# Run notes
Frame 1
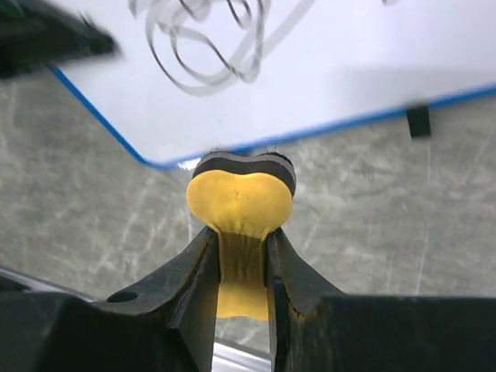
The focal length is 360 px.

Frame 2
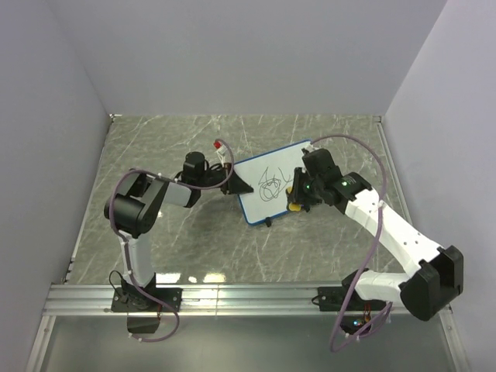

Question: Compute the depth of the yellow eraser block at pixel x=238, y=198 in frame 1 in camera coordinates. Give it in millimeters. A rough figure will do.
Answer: Roughly 118 millimetres

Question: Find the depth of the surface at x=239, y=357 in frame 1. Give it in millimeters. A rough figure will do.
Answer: Roughly 364 millimetres

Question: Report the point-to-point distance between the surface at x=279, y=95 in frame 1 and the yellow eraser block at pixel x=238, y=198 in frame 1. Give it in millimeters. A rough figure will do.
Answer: Roughly 135 millimetres

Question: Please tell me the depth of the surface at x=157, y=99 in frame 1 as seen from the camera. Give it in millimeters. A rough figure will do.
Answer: Roughly 245 millimetres

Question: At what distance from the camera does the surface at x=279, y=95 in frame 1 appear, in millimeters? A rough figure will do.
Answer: Roughly 235 millimetres

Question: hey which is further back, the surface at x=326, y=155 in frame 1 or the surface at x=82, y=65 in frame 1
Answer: The surface at x=326, y=155 in frame 1

